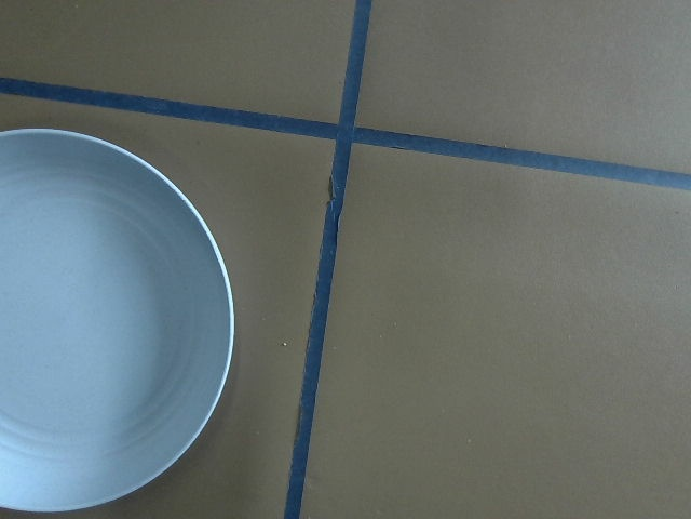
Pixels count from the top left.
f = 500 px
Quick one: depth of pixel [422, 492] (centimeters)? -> Around 33.4 cm.
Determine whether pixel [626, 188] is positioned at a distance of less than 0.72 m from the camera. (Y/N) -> Y
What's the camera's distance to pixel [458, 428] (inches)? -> Its depth is about 13.1 in.
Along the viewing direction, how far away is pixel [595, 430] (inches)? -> Its depth is about 13.2 in.
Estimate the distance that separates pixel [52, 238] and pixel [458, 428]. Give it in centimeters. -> Looks like 29.1 cm.
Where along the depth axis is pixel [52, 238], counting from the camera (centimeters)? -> Pixel [52, 238] sits about 31.6 cm away.
